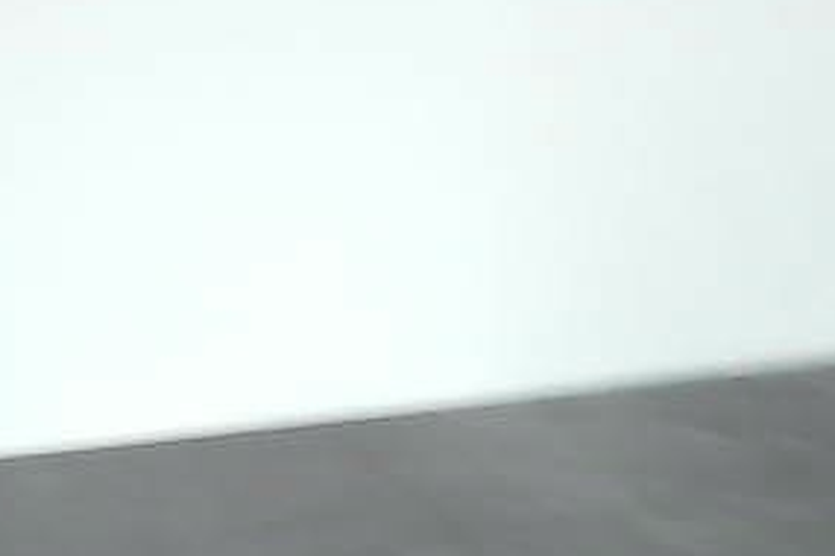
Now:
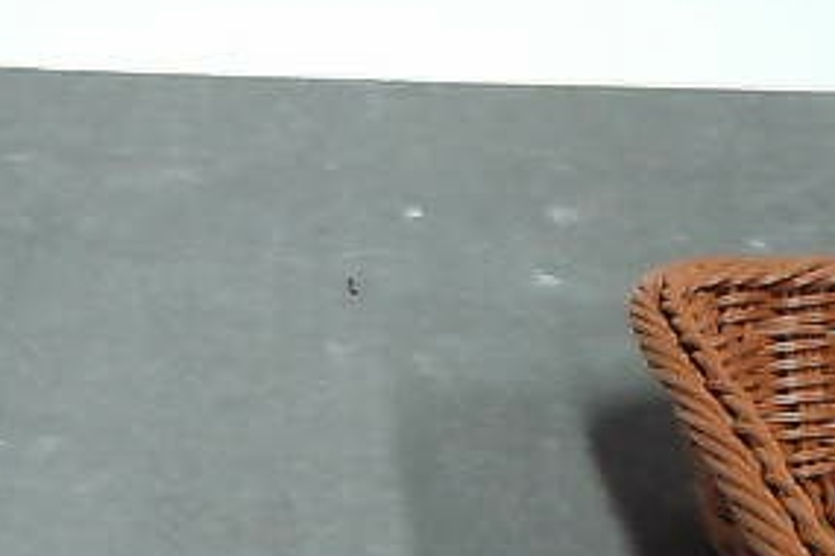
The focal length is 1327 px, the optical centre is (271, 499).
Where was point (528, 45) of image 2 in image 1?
[163, 411]
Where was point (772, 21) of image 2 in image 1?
[356, 367]
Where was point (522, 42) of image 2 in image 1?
[157, 409]
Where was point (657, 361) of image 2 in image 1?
out of view
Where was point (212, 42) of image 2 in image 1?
out of view
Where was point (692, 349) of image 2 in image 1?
out of view
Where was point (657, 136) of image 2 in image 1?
[278, 483]
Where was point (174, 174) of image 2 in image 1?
out of view
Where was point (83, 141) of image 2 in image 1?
out of view
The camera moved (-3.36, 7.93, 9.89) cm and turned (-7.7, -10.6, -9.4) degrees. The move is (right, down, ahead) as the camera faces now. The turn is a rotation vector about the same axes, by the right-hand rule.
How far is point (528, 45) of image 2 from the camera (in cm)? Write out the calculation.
Same point in image 1: (163, 411)
Lens distortion: small
Corrected for the turn = (163, 411) rotated by (7.7, 10.6, 9.4) degrees = (440, 232)
Disparity in y = 232 - 45 = 187 px
Pixels from centre = 232 - 499 = -267 px
Depth = (focal length * move down - pixels from centre * move ahead) / disparity = (1327 * 7.93 - (-267) * 9.89) / 187 = (10523.11 - (-2640.63)) / 187 = 13163.74 / 187 = 70.4 cm
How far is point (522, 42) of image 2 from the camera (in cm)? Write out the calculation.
Same point in image 1: (157, 409)
Lens distortion: small
Corrected for the turn = (157, 409) rotated by (7.7, 10.6, 9.4) degrees = (434, 229)
Disparity in y = 229 - 42 = 187 px
Pixels from centre = 229 - 499 = -270 px
Depth = (focal length * move down - pixels from centre * move ahead) / disparity = (1327 * 7.93 - (-270) * 9.89) / 187 = (10523.11 - (-2670.3)) / 187 = 13193.41 / 187 = 70.6 cm
